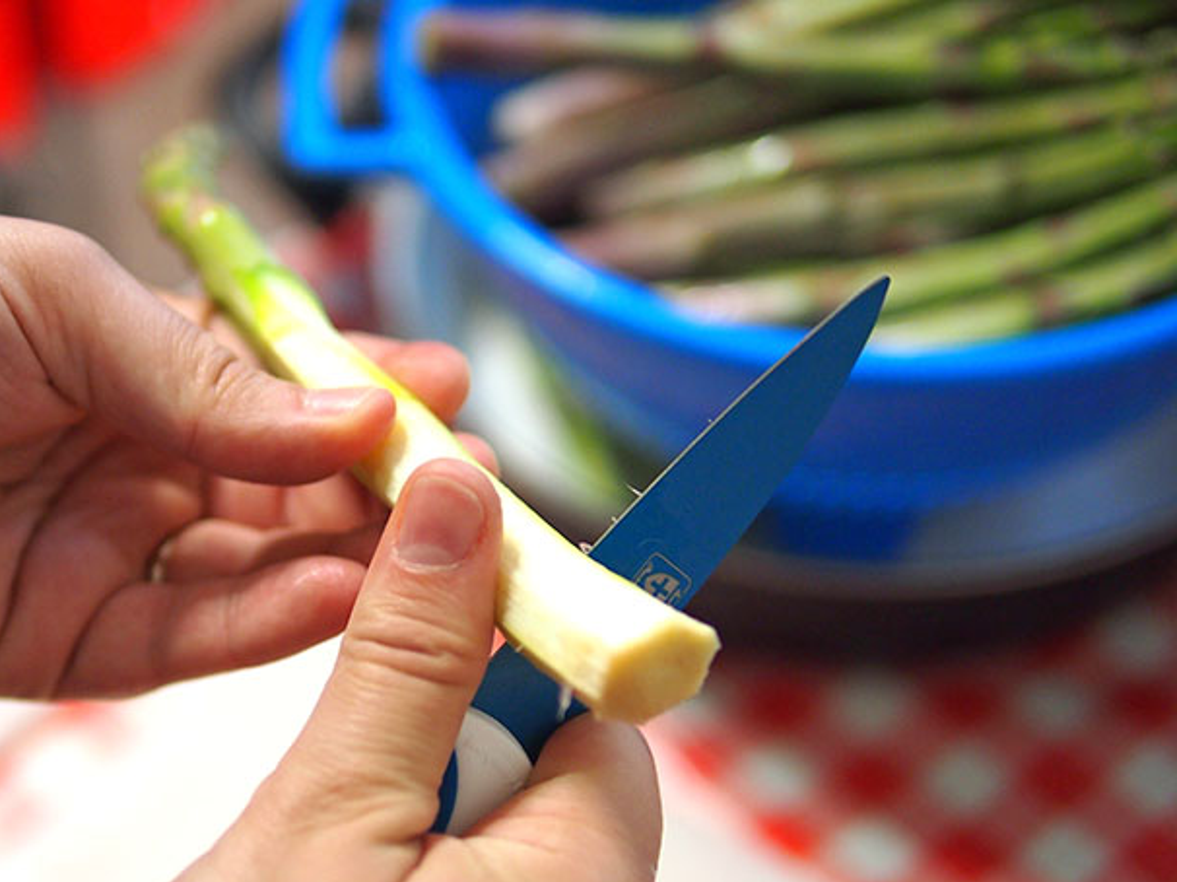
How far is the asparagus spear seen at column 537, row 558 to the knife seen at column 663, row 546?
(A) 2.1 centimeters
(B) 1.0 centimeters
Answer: A
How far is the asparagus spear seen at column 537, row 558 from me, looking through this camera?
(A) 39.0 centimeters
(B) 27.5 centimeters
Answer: B
